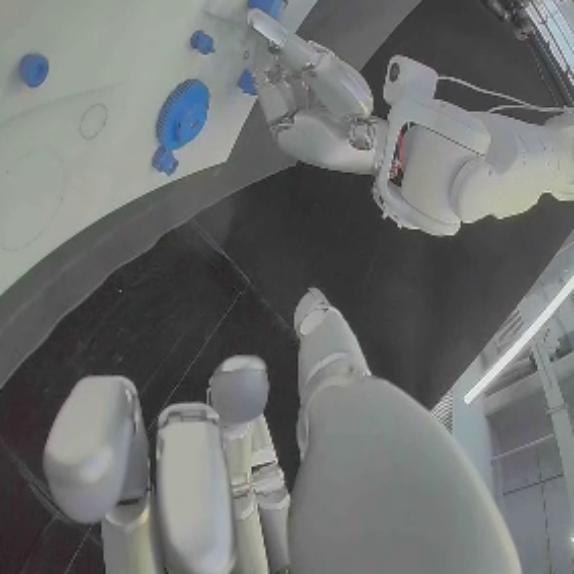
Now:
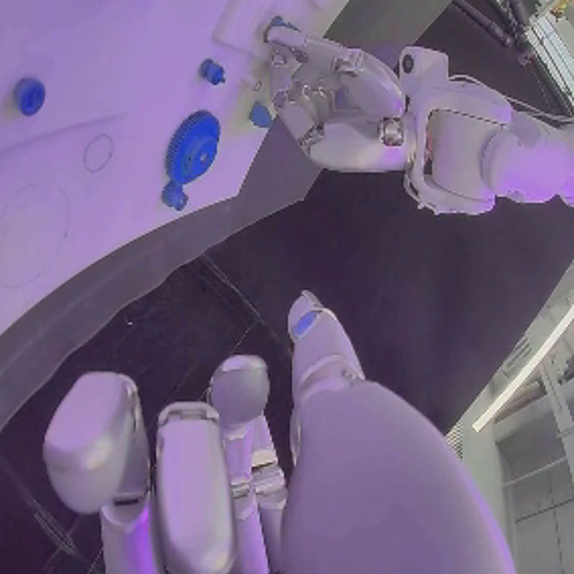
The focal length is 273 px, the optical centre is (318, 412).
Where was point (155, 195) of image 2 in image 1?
[146, 160]
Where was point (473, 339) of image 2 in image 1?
[464, 311]
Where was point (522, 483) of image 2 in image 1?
[510, 457]
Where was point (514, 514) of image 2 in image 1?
[502, 487]
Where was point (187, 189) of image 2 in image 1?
[177, 154]
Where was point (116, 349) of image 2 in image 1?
[108, 316]
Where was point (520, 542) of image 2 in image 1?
[507, 515]
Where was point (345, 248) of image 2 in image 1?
[337, 216]
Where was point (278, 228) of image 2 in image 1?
[270, 195]
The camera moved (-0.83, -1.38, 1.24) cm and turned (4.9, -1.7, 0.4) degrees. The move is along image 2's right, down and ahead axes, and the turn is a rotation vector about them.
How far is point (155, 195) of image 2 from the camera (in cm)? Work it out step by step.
Match in image 1: (146, 160)
Lens distortion: too large to triangulate
Estimated depth ≈ 19.7 cm
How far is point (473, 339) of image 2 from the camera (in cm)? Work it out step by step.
Match in image 1: (464, 311)
Lens distortion: too large to triangulate
Estimated depth ≈ 114.2 cm
